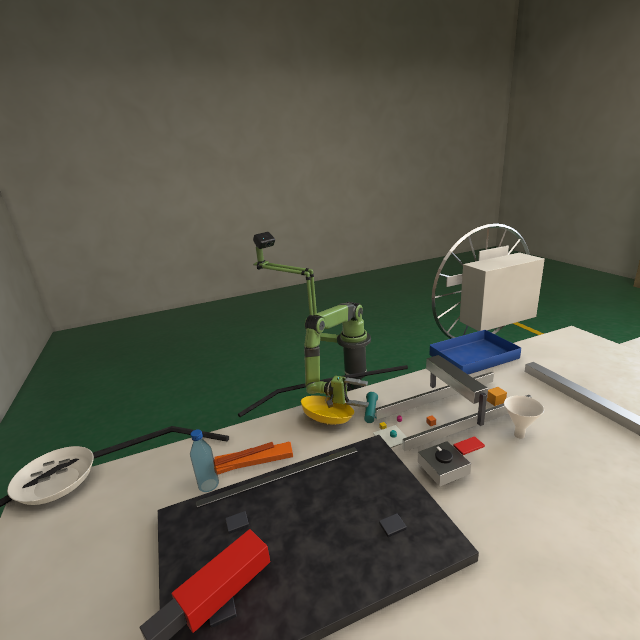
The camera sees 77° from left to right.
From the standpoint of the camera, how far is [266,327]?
454.6 cm

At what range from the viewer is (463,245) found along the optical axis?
268.08 inches

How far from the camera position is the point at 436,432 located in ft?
4.702

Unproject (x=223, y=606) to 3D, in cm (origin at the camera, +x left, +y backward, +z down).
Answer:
(22.8, -94.5, 67.6)

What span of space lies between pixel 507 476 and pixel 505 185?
6448mm

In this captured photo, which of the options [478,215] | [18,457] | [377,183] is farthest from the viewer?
[478,215]

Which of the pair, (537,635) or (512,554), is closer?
(537,635)

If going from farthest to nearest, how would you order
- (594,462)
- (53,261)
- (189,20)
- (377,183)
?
1. (377,183)
2. (53,261)
3. (189,20)
4. (594,462)

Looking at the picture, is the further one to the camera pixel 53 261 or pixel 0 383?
pixel 53 261

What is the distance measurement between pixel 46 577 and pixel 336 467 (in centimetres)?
86.8

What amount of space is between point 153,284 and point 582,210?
5850 mm

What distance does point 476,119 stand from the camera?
6.087m

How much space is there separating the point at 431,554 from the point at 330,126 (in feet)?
17.516

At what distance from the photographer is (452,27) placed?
17.962 ft

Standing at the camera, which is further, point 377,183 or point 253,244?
point 377,183

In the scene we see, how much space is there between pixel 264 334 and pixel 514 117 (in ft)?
17.040

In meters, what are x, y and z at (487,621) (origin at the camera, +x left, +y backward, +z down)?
(-0.383, -0.915, 0.689)

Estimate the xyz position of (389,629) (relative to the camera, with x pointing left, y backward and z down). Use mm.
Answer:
(-159, -915, 707)

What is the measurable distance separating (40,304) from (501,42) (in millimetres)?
7149

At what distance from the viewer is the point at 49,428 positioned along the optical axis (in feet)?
10.103

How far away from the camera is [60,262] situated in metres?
4.709

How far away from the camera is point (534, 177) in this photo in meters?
6.069

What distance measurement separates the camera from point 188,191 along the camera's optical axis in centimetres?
495.6
